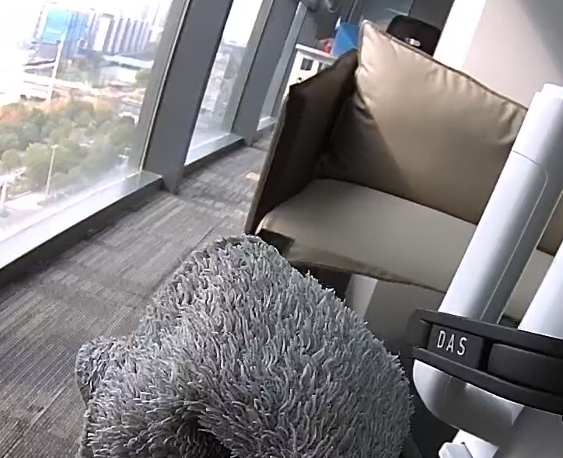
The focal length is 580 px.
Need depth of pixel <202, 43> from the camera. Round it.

Looking through the camera, pixel <202, 43> is about 241 cm away.

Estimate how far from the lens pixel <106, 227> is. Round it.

The camera is separated from pixel <106, 227> by 200 cm.

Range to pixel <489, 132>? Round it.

Pixel <489, 132> lies at roughly 143 cm from the camera.

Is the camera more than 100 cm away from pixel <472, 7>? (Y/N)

Y

